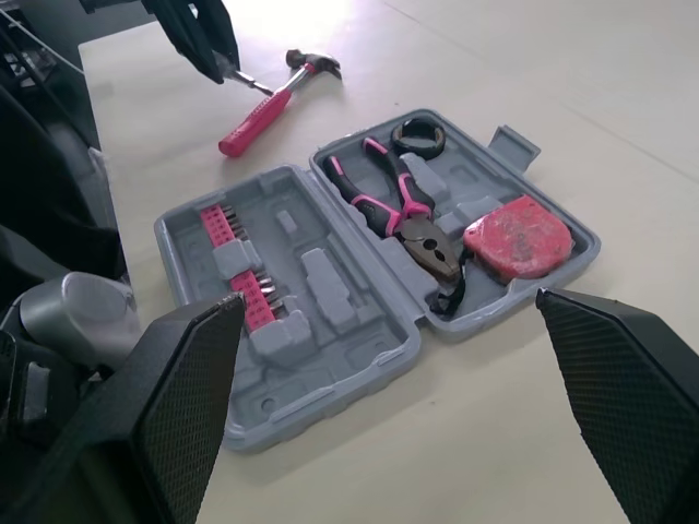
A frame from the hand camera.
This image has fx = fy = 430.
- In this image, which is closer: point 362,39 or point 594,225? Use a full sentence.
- Looking at point 362,39 and point 594,225, the camera sits closer to point 594,225.
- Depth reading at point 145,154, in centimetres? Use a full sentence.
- In this image, the depth of point 145,154 is roughly 42.4 centimetres.
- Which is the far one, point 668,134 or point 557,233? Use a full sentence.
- From the camera's viewpoint, the farther of point 668,134 and point 557,233 is point 668,134.
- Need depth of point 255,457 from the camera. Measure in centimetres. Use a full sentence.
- Point 255,457 appears at a camera distance of 22.2 centimetres.
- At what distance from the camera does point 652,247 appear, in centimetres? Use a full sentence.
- The distance between the lens and point 652,247 is 27.8 centimetres.
